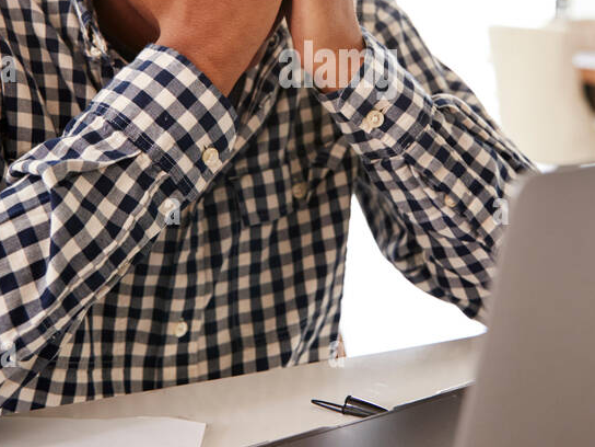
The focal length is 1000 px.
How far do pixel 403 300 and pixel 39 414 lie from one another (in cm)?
264

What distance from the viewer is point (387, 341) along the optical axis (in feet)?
9.72

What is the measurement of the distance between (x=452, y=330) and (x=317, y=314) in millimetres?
2064

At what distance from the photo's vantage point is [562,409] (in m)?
0.46

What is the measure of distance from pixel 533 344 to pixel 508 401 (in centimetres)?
3

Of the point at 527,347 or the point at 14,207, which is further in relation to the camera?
the point at 14,207

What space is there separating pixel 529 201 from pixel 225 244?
0.65 meters

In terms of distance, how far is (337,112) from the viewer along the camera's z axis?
2.97 feet

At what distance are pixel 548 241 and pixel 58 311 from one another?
1.47 feet

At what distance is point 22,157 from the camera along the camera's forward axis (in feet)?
2.82

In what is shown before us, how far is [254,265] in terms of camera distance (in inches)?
41.4

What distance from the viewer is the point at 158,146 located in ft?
2.60

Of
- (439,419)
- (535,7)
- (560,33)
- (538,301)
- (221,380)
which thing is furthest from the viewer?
(535,7)

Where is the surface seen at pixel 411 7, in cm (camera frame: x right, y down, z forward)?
(77, -145, 660)

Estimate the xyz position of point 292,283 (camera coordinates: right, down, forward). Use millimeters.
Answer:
(-5, 62, 1083)

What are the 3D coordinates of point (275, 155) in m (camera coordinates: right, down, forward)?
(-0.02, -0.07, 1.06)

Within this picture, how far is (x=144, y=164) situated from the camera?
31.1 inches

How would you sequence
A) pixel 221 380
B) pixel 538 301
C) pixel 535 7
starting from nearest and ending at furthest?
1. pixel 538 301
2. pixel 221 380
3. pixel 535 7

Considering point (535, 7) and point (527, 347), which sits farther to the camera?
point (535, 7)

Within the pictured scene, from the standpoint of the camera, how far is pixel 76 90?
997 millimetres

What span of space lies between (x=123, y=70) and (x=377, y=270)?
3003 millimetres

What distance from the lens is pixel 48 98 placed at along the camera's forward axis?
39.1 inches

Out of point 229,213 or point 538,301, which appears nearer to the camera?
point 538,301
